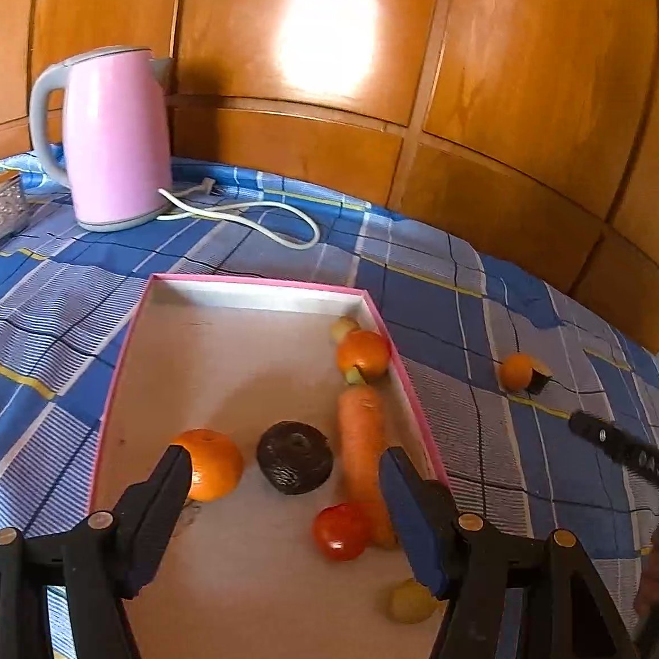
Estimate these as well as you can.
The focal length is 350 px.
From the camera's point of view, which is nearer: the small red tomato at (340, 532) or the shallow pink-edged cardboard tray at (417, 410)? the small red tomato
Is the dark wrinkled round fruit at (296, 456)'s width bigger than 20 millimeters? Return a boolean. true
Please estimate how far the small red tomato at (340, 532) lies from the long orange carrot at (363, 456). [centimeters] 4.7 centimeters
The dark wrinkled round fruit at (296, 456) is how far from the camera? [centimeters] 18.1 centimeters
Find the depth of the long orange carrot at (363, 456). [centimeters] 18.6 centimeters
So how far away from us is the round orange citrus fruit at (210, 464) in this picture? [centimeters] 15.9 centimeters
